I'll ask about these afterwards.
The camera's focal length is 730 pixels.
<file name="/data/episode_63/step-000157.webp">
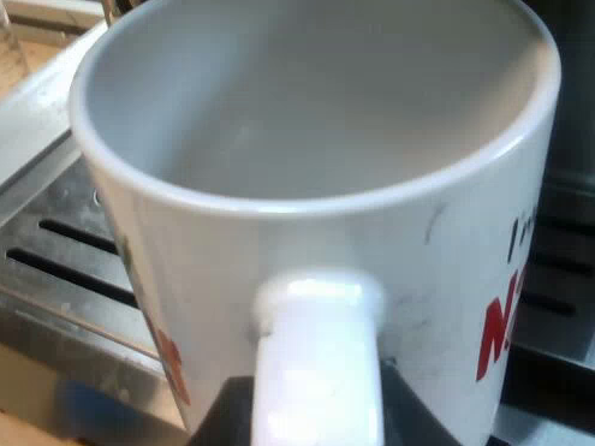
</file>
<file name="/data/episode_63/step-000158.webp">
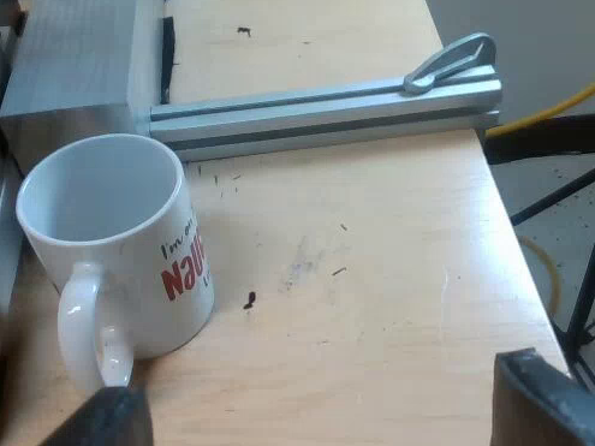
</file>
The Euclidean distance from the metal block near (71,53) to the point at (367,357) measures eleven inches.
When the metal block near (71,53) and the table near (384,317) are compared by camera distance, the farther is the metal block.
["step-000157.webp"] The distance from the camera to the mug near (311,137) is seven inches.
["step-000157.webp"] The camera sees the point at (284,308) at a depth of four inches.
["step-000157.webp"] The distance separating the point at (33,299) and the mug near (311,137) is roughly five inches.
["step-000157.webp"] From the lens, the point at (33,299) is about nine inches away.
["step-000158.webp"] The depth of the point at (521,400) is four inches.
